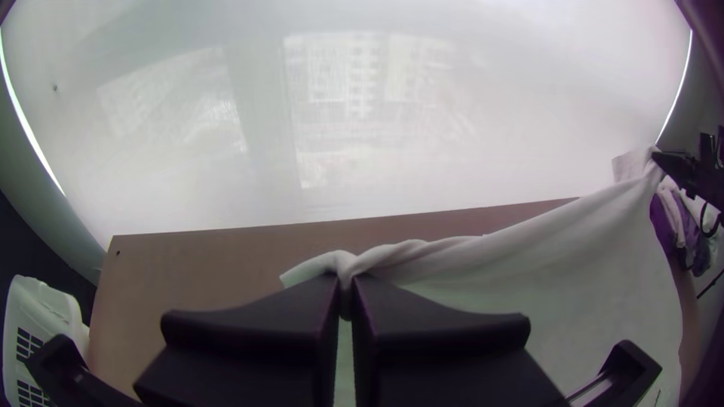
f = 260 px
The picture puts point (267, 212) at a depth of 48.7 cm.
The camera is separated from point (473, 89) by 35.1 cm.
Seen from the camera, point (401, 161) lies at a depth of 43.0 cm.
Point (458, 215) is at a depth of 26.5 cm.
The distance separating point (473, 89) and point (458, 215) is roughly 23.4 cm.
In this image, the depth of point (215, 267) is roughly 22.3 cm.
